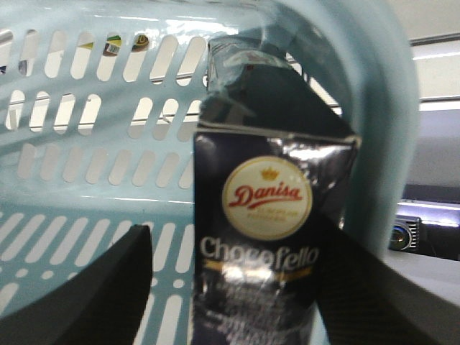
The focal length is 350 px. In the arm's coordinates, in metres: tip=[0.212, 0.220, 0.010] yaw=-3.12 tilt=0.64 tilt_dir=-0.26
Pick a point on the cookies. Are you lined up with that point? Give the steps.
Cookies: at (266, 238)
Going straight down, the gripper lands at: (231, 252)
Gap right in the picture ≈ 0.021 m
Gap up in the picture ≈ 0.017 m
Picture right, in the arm's axes = (cos(yaw), sin(yaw)) = (cos(-3.12), sin(-3.12)) = (-1.000, -0.022)
Picture up, in the arm's axes = (-sin(yaw), cos(yaw)) = (0.022, -1.000)
Move = gap right × picture right + gap up × picture up = 0.021 × (-1.000, -0.022) + 0.017 × (0.022, -1.000) = (-0.021, -0.017) m
Goal = tip + move = (0.212, 0.220) + (-0.021, -0.017) = (0.191, 0.203) m
Length of the move = √((-0.021)² + (-0.017)²) = 0.027 m
Lined up (within 0.02 m)? 0.027 ≥ 0.02, so no
